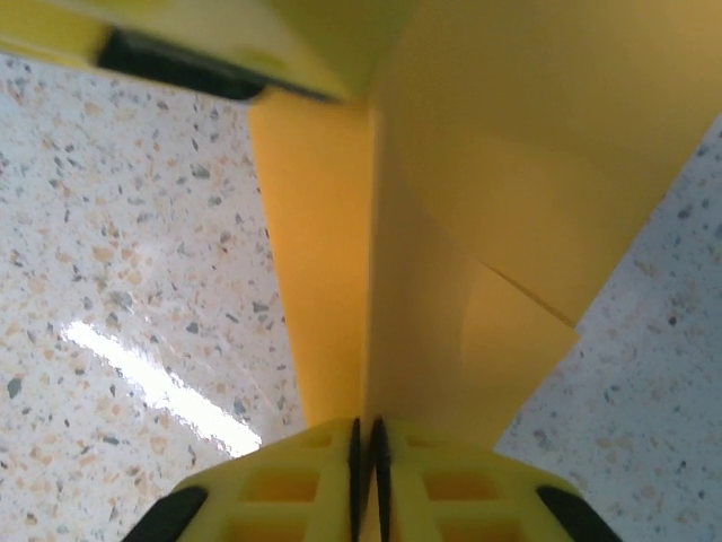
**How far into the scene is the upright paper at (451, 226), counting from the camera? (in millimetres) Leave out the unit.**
111

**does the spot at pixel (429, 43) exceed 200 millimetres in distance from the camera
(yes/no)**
no

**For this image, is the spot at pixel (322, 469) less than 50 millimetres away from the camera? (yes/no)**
no

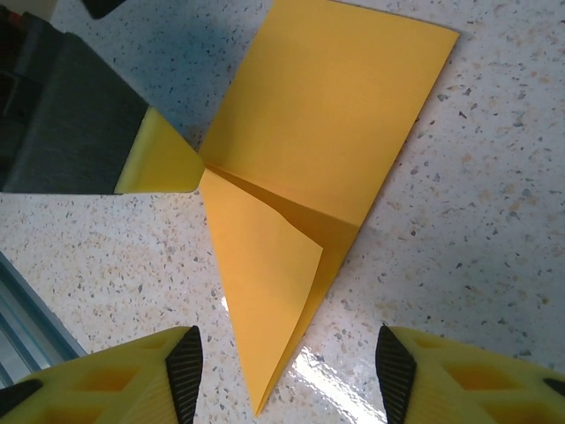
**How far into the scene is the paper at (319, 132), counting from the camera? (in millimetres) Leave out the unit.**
173

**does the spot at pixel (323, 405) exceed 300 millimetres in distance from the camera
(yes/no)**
no

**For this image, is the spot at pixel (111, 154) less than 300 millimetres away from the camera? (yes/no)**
yes

